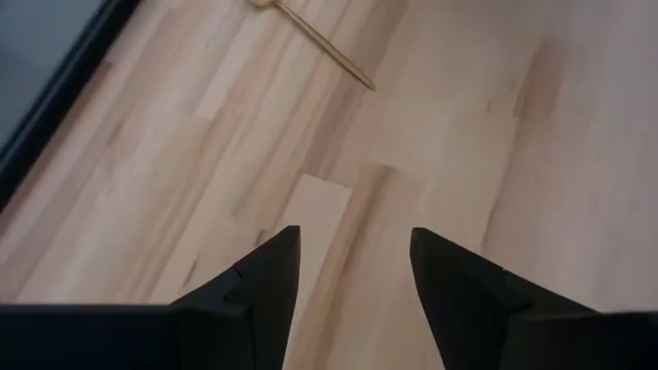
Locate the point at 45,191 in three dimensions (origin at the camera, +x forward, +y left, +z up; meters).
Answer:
(0.284, 0.246, -0.003)

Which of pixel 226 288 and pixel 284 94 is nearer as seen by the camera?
pixel 226 288

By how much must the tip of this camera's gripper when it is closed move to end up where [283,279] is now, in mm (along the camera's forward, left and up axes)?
(-30, 22, -2)

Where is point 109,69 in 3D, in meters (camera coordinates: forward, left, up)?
(0.319, 0.214, 0.115)

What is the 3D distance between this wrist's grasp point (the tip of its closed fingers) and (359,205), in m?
0.124

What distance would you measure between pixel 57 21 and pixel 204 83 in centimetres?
19.3

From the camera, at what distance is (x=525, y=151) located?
0.737 ft

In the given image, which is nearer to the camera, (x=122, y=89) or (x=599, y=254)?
(x=599, y=254)

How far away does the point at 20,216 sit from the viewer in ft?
0.919

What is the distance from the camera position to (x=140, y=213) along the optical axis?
0.856 feet

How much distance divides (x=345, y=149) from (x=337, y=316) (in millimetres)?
116

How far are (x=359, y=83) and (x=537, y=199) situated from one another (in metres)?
0.152

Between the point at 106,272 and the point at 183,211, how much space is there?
0.240 feet

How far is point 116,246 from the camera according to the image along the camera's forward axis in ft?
0.837

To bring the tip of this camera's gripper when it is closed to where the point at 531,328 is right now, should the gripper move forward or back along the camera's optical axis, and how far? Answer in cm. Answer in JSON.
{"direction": "back", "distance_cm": 5.6}

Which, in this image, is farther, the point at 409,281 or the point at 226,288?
the point at 409,281

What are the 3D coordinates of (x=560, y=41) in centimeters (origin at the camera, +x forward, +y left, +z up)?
(24.6, -17.1, 11.0)

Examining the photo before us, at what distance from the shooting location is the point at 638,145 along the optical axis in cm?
21.3

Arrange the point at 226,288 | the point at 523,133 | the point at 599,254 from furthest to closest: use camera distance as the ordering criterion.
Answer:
the point at 523,133 > the point at 599,254 > the point at 226,288

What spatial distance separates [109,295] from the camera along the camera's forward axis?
243 millimetres

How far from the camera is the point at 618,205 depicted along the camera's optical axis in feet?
0.670

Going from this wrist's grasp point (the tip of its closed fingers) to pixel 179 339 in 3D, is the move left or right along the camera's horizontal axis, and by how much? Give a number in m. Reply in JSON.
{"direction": "left", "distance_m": 0.026}

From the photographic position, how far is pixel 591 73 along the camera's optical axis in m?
0.234

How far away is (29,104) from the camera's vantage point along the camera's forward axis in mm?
306

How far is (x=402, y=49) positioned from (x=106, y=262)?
0.285 m

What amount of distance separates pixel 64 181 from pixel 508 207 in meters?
0.353

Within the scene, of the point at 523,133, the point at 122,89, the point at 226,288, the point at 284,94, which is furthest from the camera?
the point at 122,89
